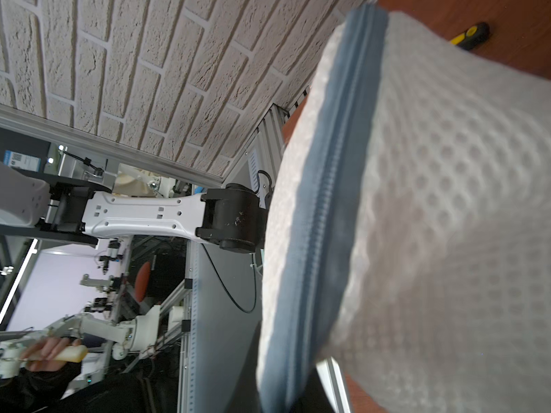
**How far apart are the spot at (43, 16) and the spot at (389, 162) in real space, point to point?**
approx. 23.4 inches

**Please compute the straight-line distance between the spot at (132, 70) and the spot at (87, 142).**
approx. 8.8 inches

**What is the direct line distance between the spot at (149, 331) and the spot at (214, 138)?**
approx. 28.9 inches

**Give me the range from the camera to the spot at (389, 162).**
approx. 2.2 inches

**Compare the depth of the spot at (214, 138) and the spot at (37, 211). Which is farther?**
the spot at (214, 138)

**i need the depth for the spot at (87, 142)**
approx. 22.2 inches

